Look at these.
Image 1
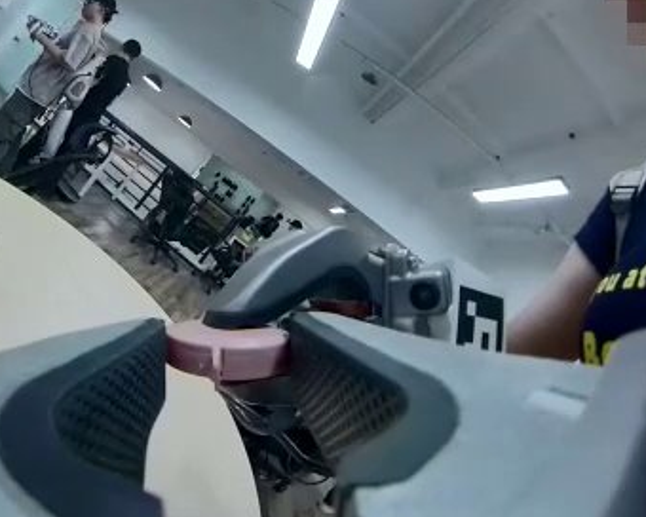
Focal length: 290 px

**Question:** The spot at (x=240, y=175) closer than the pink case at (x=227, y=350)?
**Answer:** No

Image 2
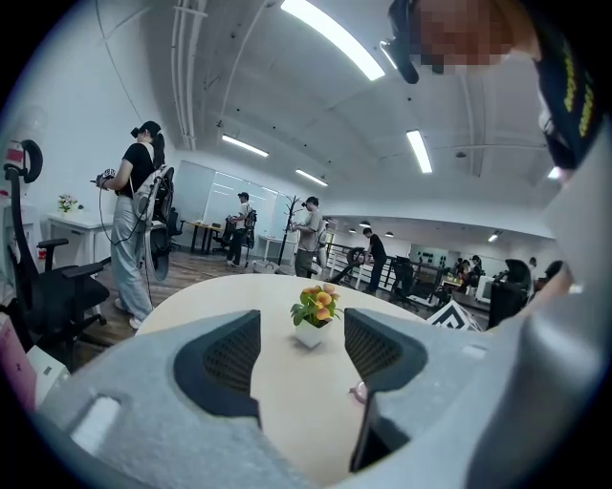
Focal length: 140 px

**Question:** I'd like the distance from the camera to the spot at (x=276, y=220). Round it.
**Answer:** 4.8 metres

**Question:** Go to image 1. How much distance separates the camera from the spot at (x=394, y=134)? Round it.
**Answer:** 4.3 metres

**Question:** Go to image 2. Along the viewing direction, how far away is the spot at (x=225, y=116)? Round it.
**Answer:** 2.6 metres

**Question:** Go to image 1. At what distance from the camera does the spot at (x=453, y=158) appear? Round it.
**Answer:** 4.1 metres

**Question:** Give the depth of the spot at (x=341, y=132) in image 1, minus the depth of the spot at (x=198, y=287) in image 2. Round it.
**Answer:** 3.8 metres

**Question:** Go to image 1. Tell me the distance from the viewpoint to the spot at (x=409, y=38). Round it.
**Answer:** 2.6 metres

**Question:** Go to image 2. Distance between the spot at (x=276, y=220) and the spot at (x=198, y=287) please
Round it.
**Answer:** 4.5 metres

